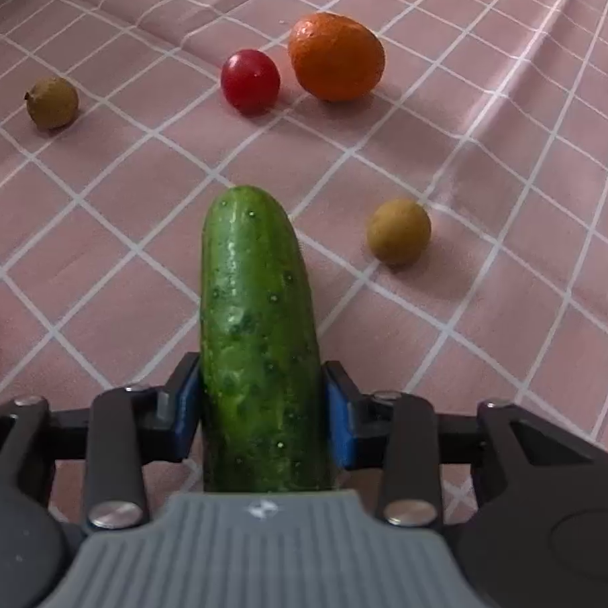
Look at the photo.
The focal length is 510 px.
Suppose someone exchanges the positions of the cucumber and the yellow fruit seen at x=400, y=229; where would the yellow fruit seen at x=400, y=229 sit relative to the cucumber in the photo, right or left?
Left.
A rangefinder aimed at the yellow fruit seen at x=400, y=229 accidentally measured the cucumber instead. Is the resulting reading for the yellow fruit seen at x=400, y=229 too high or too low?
Too low.
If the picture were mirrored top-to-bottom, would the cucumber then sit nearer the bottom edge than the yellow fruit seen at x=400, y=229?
No.
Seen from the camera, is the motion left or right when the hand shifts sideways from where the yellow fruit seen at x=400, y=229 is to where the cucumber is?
Left.
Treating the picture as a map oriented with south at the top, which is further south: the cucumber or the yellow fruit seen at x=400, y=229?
The yellow fruit.
